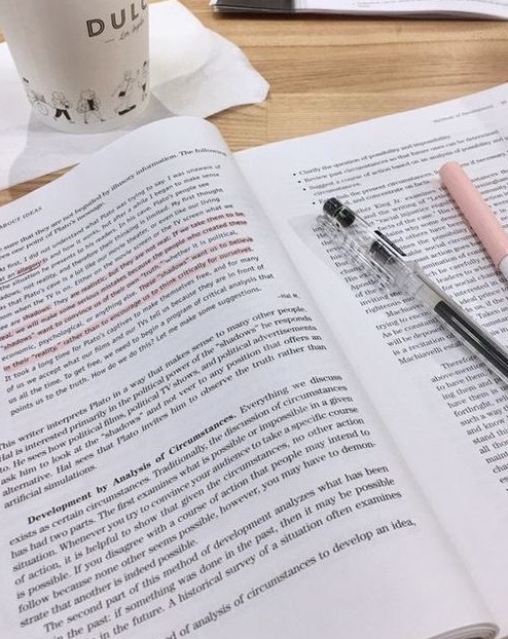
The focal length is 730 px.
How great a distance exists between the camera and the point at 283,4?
621 mm

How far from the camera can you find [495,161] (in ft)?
1.57

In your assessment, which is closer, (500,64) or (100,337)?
(100,337)

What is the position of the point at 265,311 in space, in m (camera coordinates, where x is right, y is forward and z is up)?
(0.01, 0.36, 0.00)

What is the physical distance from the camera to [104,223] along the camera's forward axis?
1.41ft

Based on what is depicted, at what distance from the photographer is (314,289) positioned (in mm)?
403

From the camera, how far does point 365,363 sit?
37cm

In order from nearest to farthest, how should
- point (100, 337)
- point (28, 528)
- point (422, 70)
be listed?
point (28, 528) → point (100, 337) → point (422, 70)

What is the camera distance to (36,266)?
0.42 m

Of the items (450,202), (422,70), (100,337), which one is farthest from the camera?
(422,70)

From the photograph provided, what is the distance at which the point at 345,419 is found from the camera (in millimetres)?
319

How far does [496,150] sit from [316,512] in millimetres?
310

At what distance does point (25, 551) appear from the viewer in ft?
1.01

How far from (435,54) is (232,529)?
1.44 feet

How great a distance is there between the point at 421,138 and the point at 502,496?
0.28m

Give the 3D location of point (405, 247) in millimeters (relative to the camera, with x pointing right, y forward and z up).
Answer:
(89, 424, 42)

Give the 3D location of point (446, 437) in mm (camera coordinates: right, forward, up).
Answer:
(89, 334, -54)

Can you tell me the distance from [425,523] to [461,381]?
90mm

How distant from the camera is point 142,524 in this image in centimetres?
31

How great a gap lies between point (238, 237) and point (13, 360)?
13 centimetres

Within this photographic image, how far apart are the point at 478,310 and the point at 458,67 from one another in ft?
0.87

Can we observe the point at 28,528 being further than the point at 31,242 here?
No
